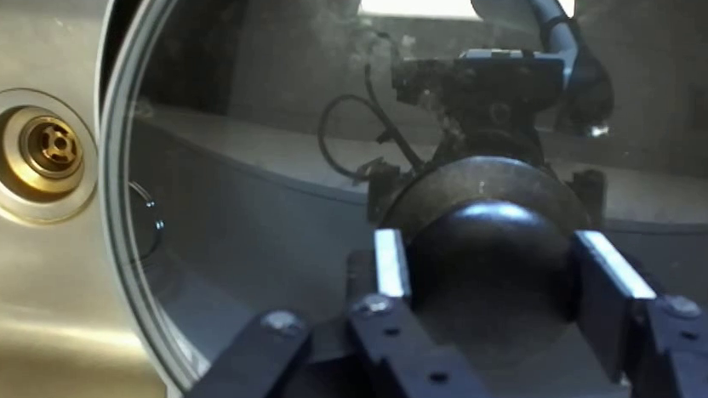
Which is more close to camera, the spot at [133, 390] or the lid at [300, 106]?
1: the spot at [133, 390]
2: the lid at [300, 106]
2: the lid at [300, 106]
Next, the distance between the spot at [236, 82] and the lid at [300, 106].
1: 1.1 cm
2: 0.5 cm
3: 0.3 cm
4: 2.3 cm
4: 2.3 cm
How far is the spot at [185, 246] from me, looking through this camera?
1: 64.7 cm
2: 38.2 cm
3: 22.6 cm
3: 22.6 cm
Looking at this photo, what's the depth of the spot at [224, 179]?
1: 12.8 cm
2: 21.9 cm
3: 7.4 cm
4: 37.7 cm
2: 21.9 cm
How far off is the spot at [286, 284] from the spot at [185, 246]?
1: 3.9 cm
2: 2.7 cm
1: 3.9 cm
How far is the spot at [356, 10] away from the spot at [224, 179]?
1: 7.3 cm
2: 12.7 cm
1: 7.3 cm
Given 41 cm, is the spot at [39, 88] nearer the camera than that?
1: No
2: Yes
1: No
